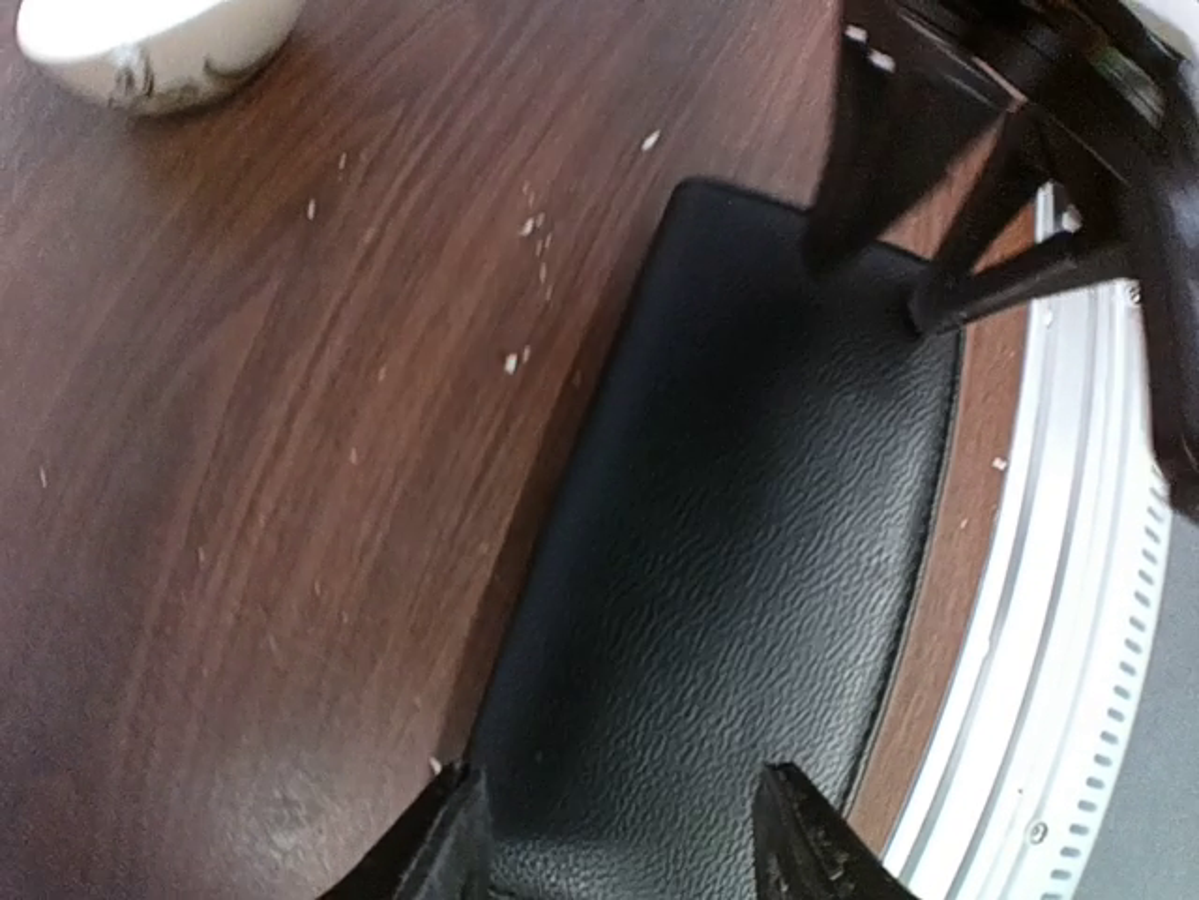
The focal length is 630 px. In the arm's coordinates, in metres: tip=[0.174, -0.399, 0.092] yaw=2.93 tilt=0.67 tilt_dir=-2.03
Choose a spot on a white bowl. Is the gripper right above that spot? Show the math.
White bowl: at (147, 57)
Spot straight below the gripper: (576, 731)
Offset right in the image ≈ -0.143 m
Offset up in the image ≈ 0.181 m
Image right, in the arm's axes = (cos(yaw), sin(yaw)) = (cos(2.93), sin(2.93)) = (-0.978, 0.210)
Image up, in the arm's axes = (-sin(yaw), cos(yaw)) = (-0.210, -0.978)
Move = offset right · image right + offset up · image up = -0.143 · (-0.978, 0.210) + 0.181 · (-0.210, -0.978) = (0.102, -0.207) m
Target = tip + move = (0.174, -0.399) + (0.102, -0.207) = (0.276, -0.606) m
Length of the move = √(0.102² + (-0.207)²) = 0.231 m
Lined up (within 0.02 m)? 0.231 ≥ 0.02, so no
